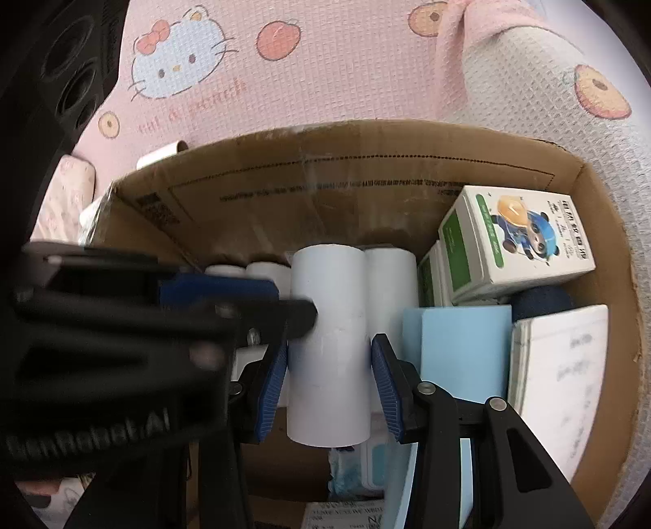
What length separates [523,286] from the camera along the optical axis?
3.58 inches

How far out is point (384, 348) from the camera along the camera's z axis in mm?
104

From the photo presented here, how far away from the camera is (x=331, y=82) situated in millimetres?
275

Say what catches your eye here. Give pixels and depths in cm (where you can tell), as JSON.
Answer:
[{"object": "white notebook", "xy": [565, 366]}, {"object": "white paper roll", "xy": [327, 346], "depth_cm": 11.1}, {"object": "cardboard box", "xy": [366, 162], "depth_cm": 10.8}]

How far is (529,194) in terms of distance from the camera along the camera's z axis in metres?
0.094

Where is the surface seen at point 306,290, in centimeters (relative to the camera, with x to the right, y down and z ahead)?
(-0.9, 0.8, 11.7)

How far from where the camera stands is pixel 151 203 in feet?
0.401

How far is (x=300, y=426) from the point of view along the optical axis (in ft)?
0.353

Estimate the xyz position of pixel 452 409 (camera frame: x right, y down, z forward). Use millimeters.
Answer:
(40, 42, 63)

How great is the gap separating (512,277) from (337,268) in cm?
8.0

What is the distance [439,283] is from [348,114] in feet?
0.943

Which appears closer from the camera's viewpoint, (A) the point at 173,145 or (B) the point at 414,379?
(B) the point at 414,379

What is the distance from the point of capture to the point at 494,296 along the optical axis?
10.5 cm

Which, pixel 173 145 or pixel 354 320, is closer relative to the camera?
pixel 354 320

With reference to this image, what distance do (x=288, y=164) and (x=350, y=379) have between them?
0.345ft

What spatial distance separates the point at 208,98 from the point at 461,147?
0.417 m

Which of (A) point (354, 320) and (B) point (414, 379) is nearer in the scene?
(B) point (414, 379)

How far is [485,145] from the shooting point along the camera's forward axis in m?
0.090
